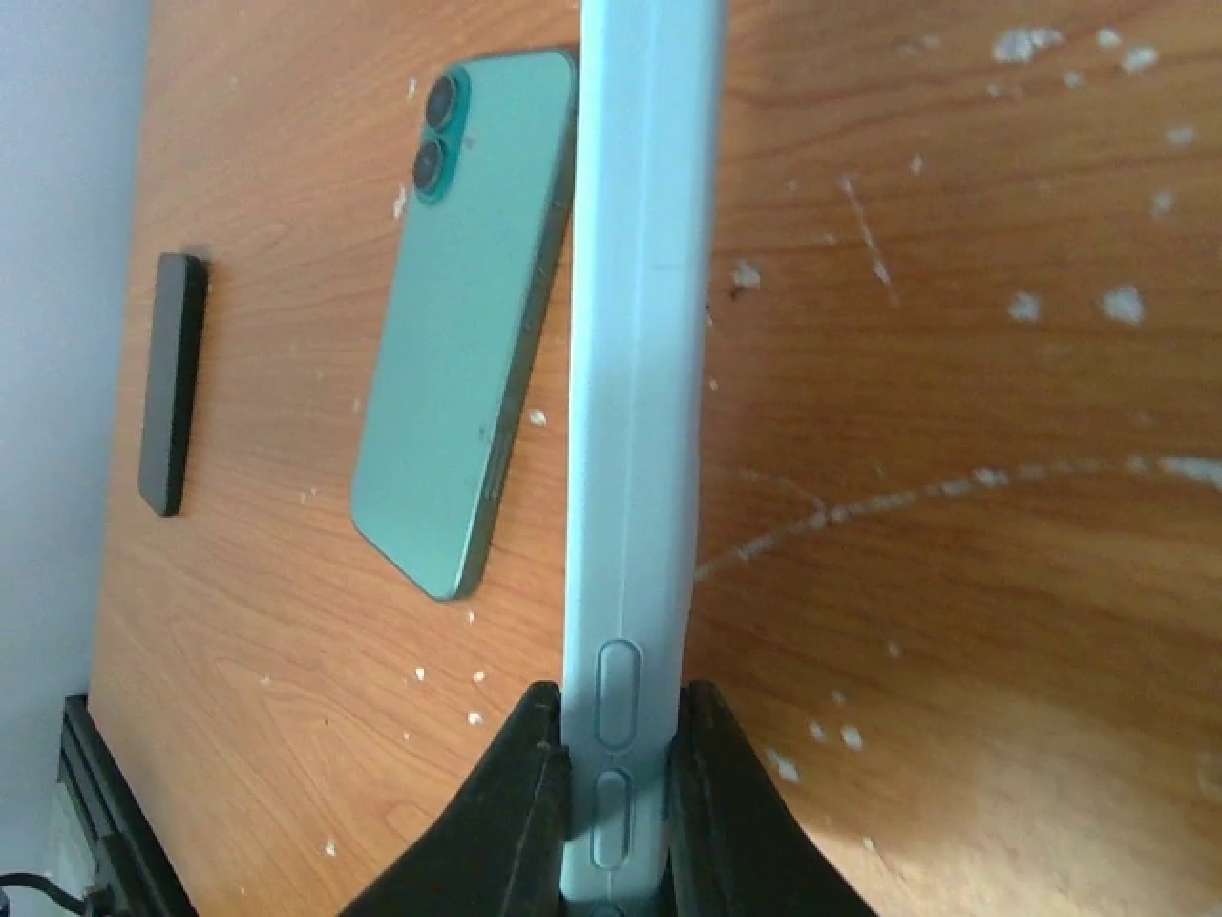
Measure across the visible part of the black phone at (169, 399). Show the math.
Real size: about 14.5 cm
Edge pixels: (158, 512), (184, 254)
Size in pixels = sqrt((184 - 158)^2 + (512 - 254)^2) = 259 px
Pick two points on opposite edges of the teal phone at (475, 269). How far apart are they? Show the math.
Real size: about 14.5 cm
Edge pixels: (414, 582), (517, 55)
Size in pixels = sqrt((517 - 414)^2 + (582 - 55)^2) = 537 px
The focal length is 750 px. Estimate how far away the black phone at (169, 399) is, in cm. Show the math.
Distance = focal length * real size / size in pixels = 750 * 14.5 / 259 = 42.0 cm
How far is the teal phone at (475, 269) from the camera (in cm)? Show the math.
Distance = focal length * real size / size in pixels = 750 * 14.5 / 537 = 20.3 cm
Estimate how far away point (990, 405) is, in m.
0.11
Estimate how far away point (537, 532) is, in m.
0.19
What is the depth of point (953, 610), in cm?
11.4
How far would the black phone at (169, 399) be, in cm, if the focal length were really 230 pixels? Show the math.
Distance = focal length * real size / size in pixels = 230 * 14.5 / 259 = 12.9 cm
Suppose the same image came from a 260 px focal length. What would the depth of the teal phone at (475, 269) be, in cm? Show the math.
Distance = focal length * real size / size in pixels = 260 * 14.5 / 537 = 7.0 cm
